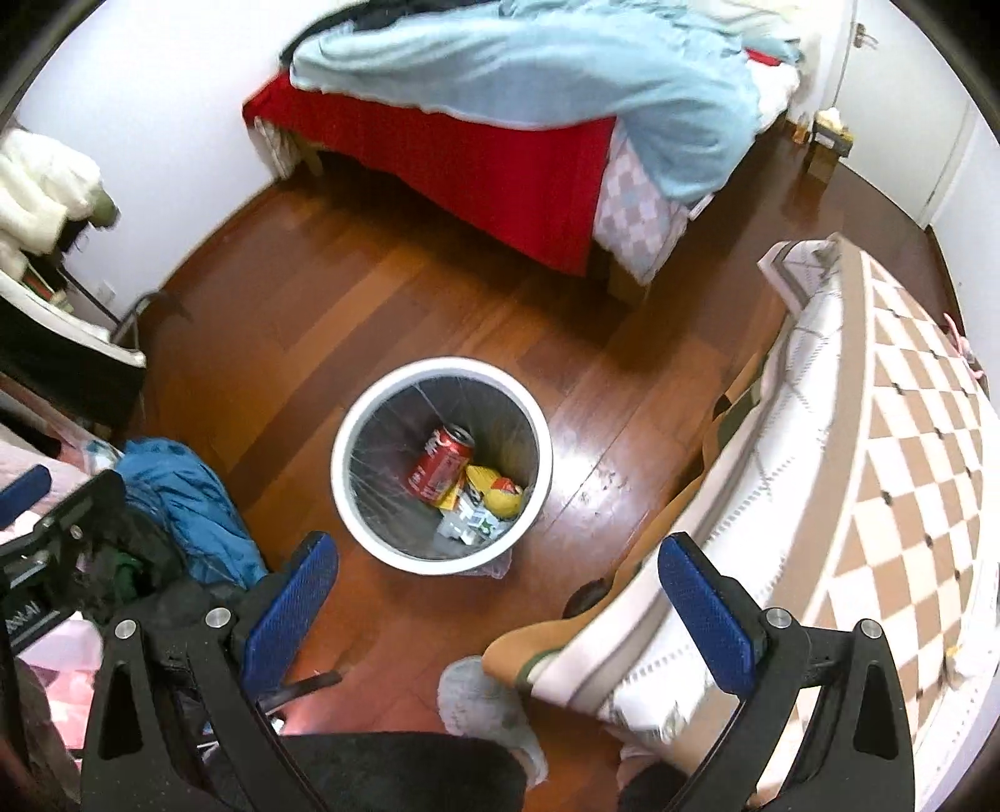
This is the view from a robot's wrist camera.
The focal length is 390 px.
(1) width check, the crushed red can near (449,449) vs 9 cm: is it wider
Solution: no
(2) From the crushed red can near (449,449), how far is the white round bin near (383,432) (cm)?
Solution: 9.8 cm
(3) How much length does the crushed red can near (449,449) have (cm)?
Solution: 12.2 cm
